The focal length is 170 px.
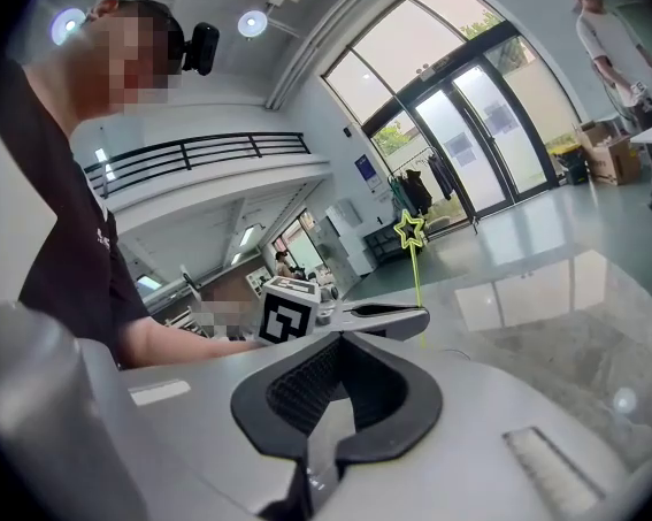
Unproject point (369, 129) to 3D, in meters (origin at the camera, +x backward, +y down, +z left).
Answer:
(-2.729, -2.501, -0.796)

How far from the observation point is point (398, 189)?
2567mm

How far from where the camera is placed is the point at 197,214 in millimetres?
2594

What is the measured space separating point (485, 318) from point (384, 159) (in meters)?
3.437

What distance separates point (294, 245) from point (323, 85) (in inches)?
177.00

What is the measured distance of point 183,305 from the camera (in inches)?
189.49

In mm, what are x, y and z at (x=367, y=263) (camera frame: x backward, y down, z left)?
(-3422, 74, -829)

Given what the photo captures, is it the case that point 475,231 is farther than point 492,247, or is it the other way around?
point 475,231

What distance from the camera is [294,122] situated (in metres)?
3.374

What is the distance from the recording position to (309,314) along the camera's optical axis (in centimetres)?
16.7

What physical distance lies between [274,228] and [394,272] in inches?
167.44

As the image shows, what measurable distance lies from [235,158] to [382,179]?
261.0 cm

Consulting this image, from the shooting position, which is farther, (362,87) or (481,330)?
(362,87)

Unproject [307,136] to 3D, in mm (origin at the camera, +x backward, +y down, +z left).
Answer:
(-3368, -2776, 463)

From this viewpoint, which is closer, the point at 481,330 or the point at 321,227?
the point at 481,330

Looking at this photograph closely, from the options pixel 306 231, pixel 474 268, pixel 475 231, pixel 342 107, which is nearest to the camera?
pixel 474 268

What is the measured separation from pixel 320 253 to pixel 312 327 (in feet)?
13.820

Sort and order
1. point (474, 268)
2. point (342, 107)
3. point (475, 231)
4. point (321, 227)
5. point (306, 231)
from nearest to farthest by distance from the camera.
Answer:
1. point (474, 268)
2. point (475, 231)
3. point (342, 107)
4. point (321, 227)
5. point (306, 231)

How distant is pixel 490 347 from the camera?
21.7cm

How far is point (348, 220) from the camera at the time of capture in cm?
341.8

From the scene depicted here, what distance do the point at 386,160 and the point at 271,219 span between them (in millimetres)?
3616

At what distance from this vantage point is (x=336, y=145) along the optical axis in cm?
307.7

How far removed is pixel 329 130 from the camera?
299.4 cm
